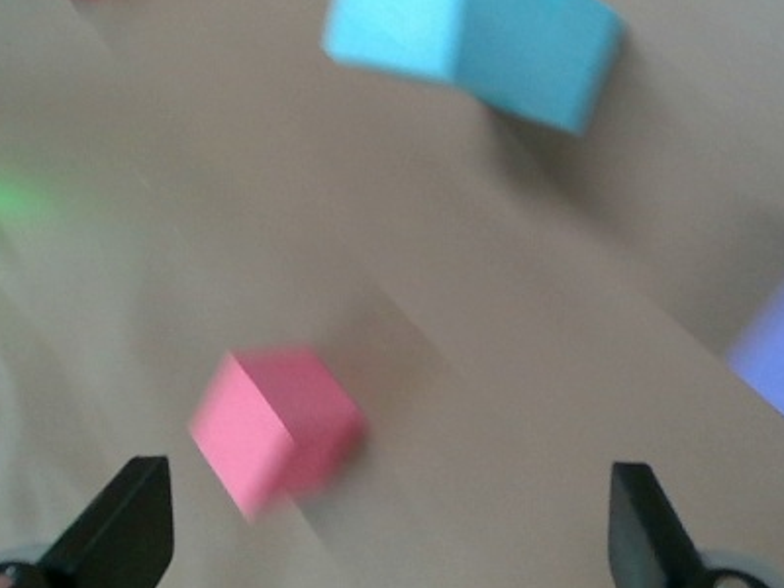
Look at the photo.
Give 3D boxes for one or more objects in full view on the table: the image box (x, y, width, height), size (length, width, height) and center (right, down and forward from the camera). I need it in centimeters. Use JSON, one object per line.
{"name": "pink cube", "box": [190, 347, 177, 172], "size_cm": [7.2, 5.1, 7.5], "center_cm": [-5.5, 6.9, 43.5]}

